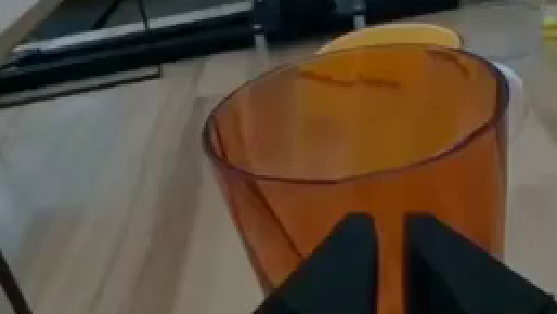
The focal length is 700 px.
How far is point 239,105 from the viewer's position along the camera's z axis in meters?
0.228

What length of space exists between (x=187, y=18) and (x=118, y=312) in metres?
0.523

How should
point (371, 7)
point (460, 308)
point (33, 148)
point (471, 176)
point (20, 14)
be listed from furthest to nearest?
1. point (371, 7)
2. point (33, 148)
3. point (20, 14)
4. point (471, 176)
5. point (460, 308)

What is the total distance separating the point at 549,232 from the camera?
0.384 metres

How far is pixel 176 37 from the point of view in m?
0.794

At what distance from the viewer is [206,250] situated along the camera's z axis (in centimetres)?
44.4

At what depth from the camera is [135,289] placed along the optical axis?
1.386ft

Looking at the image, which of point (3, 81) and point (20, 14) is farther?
point (3, 81)

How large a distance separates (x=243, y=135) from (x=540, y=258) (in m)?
0.214

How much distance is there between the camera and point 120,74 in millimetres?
783

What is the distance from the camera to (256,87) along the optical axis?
0.767 feet

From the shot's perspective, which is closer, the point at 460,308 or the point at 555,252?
the point at 460,308

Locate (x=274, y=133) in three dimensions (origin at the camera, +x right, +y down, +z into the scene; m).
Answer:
(-0.001, -0.008, 0.236)

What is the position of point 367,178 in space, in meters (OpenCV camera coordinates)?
(0.022, 0.005, 0.168)

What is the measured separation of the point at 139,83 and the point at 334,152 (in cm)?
52.8

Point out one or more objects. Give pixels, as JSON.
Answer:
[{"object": "tumbler", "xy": [365, 167]}]

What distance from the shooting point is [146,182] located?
1.782ft

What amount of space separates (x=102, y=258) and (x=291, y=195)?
0.311m
